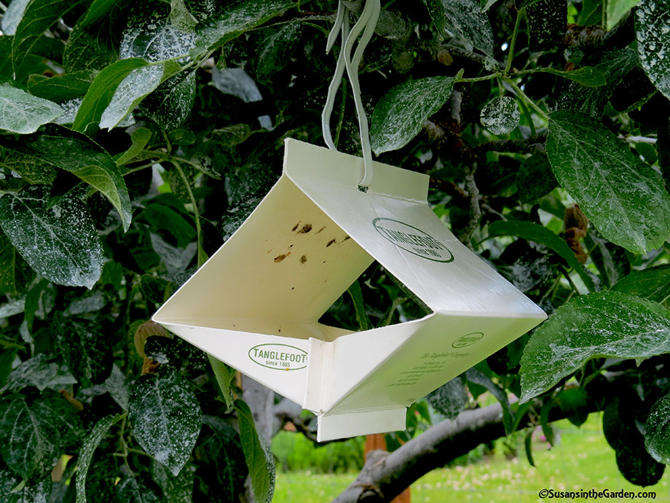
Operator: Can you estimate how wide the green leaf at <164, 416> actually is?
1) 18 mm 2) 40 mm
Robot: 2
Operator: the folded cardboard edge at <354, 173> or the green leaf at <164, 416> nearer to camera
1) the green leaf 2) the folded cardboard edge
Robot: 2
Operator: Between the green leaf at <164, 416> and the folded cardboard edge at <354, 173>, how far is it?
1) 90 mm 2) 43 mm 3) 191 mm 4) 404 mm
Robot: 3
